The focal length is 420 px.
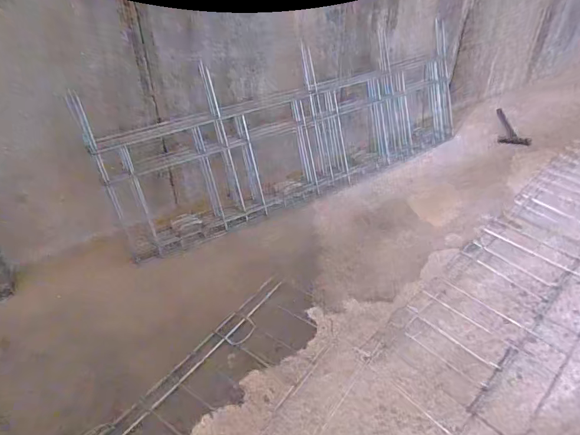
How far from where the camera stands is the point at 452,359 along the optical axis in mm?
784

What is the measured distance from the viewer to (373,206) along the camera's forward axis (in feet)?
3.966

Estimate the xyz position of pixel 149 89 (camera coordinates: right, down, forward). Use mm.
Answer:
(-342, -312, 1011)

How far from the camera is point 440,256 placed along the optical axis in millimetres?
1021

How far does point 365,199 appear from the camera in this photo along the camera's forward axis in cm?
123.4

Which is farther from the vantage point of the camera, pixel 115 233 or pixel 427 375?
pixel 115 233

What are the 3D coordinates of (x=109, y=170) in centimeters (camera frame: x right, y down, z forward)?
(-41.8, -11.0, 96.5)

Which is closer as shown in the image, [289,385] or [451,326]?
[289,385]

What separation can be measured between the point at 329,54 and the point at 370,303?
77.8 cm

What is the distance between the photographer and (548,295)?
925 millimetres

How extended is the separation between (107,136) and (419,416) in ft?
2.815

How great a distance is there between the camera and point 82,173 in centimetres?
95.5

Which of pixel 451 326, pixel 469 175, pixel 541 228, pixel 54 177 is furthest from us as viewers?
pixel 469 175

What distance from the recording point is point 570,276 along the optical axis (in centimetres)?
97.7

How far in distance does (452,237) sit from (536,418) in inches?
18.76

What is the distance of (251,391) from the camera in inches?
28.50

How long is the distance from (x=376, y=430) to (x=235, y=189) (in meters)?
0.670

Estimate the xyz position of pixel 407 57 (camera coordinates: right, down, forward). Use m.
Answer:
(0.417, -0.570, 1.481)

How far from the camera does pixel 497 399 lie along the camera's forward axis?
2.366 feet

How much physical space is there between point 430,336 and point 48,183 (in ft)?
2.917

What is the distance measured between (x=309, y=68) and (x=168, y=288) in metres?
0.702

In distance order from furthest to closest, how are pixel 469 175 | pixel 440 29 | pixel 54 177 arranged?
pixel 440 29 → pixel 469 175 → pixel 54 177

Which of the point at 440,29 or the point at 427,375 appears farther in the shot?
the point at 440,29
